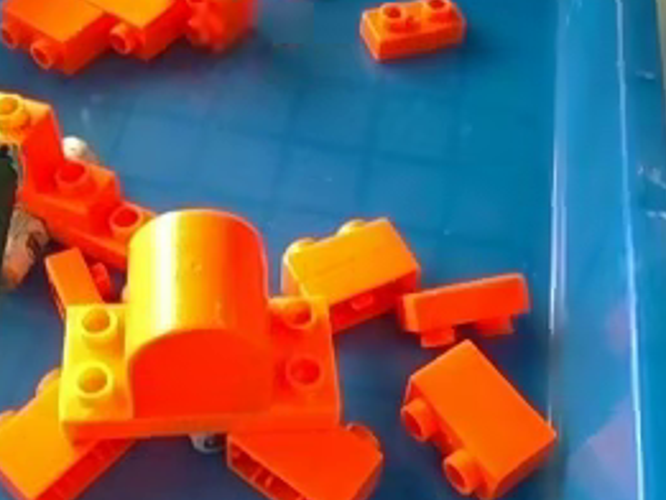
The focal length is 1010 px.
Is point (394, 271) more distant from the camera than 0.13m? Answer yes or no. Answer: yes
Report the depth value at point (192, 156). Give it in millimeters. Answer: Depth: 279mm.
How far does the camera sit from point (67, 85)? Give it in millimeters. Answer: I'd estimate 292mm.
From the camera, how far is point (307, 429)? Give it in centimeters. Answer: Close to 22cm.
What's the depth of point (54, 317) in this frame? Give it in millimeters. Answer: 247mm from the camera.
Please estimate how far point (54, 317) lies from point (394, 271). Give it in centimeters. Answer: My estimate is 8cm.
